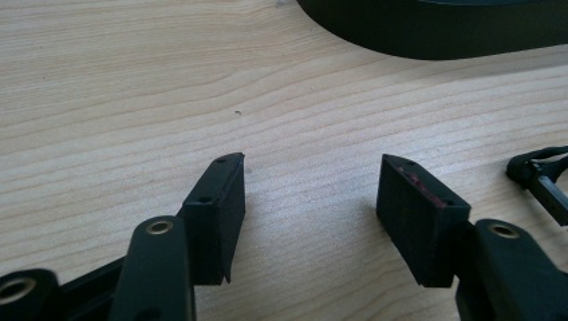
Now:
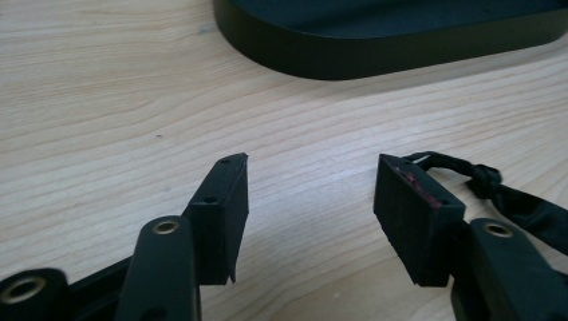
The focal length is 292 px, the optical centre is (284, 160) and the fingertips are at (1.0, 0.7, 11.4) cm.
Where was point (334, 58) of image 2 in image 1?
[440, 31]
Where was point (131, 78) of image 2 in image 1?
[207, 50]
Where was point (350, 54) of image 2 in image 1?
[461, 26]
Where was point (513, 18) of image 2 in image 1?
out of view
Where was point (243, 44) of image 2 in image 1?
[328, 17]
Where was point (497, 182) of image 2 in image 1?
out of view
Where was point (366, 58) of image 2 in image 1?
[479, 32]
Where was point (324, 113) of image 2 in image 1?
[424, 95]
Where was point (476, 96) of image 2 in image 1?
out of view
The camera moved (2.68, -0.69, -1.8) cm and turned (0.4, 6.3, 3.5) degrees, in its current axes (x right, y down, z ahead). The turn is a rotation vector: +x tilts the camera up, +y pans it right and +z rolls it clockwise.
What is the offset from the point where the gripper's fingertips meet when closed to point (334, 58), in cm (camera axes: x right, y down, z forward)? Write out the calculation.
In image 1: (440, 31)
Lens distortion: small
Corrected for the turn = (440, 31) rotated by (-0.4, -6.3, -3.5) degrees = (393, 32)
Disparity in x = 393 − 334 = 59 px
Pixels from centre = 393 − 284 = 109 px
Depth = (focal length × move right − pixels from centre × move ahead) ÷ disparity = (292 × 2.68 − 109 × (-1.8)) ÷ 59 = (782.56 − (-196.2)) ÷ 59 = 978.76 ÷ 59 = 16.6 cm
Right of the camera = (x − centre x) × depth ÷ focal length = (334 − 284) × 16.6 ÷ 292 = 2.8 cm
Down from the camera = (y − centre y) × depth ÷ focal length = (58 − 160) × 16.6 ÷ 292 = -5.8 cm
Offset = (right, down, depth) − fingertips = (2.8, -5.8, 16.6) − (1.0, 0.7, 11.4) = (1.8, -6.5, 5.2) cm
Between the fingers? no
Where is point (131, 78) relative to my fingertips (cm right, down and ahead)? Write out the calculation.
In image 1: (207, 50)
Lens distortion: small
Corrected for the turn = (207, 50) rotated by (-0.4, -6.3, -3.5) degrees = (165, 54)
Disparity in x = 165 − 131 = 34 px
Pixels from centre = 165 − 284 = -119 px
Depth = (focal length × move right − pixels from centre × move ahead) ÷ disparity = (292 × 2.68 − (-119) × (-1.8)) ÷ 34 = (782.56 − 214.2) ÷ 34 = 568.36 ÷ 34 = 16.7 cm
Right of the camera = (x − centre x) × depth ÷ focal length = (131 − 284) × 16.7 ÷ 292 = -8.8 cm
Down from the camera = (y − centre y) × depth ÷ focal length = (78 − 160) × 16.7 ÷ 292 = -4.7 cm
Offset = (right, down, depth) − fingertips = (-8.8, -4.7, 16.7) − (1.0, 0.7, 11.4) = (-9.8, -5.4, 5.3) cm
Between the fingers? no
